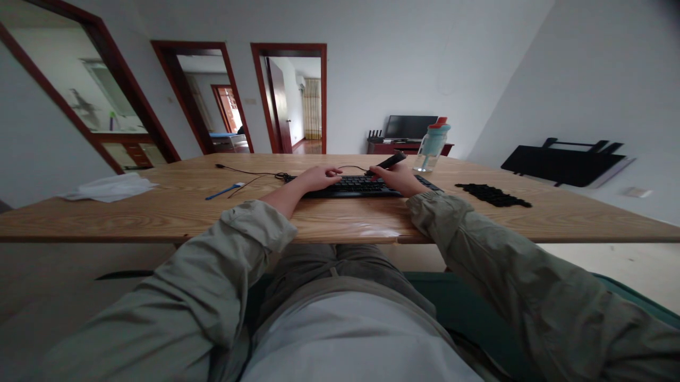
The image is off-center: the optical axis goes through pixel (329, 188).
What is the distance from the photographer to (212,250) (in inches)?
7.81

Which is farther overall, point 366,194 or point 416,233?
point 366,194

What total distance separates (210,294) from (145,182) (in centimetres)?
57.4

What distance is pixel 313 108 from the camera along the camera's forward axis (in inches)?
210.38

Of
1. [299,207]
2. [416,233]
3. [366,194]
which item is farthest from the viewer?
[366,194]

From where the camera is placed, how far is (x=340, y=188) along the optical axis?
439 mm

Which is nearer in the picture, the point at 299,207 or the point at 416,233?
the point at 416,233

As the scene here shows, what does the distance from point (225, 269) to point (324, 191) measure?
0.281m

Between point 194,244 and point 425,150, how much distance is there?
0.710m

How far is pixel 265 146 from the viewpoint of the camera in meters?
2.746

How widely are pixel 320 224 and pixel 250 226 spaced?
0.128m

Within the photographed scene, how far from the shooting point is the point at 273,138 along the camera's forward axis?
271.0 centimetres

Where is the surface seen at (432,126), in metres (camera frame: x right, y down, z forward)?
(0.351, -0.282, 0.559)

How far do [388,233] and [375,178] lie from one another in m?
0.176

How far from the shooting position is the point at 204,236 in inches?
8.30

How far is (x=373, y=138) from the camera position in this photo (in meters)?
2.523

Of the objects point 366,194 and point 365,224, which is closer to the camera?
point 365,224

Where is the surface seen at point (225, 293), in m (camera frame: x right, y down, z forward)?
(-0.116, 0.154, 0.183)

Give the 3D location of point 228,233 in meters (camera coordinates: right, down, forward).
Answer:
(-0.131, 0.077, 0.214)

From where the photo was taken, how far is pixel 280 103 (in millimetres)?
2574

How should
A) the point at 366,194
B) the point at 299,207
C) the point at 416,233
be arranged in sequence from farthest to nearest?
the point at 366,194, the point at 299,207, the point at 416,233

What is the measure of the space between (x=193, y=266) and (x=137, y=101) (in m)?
2.819

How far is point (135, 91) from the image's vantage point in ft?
5.611
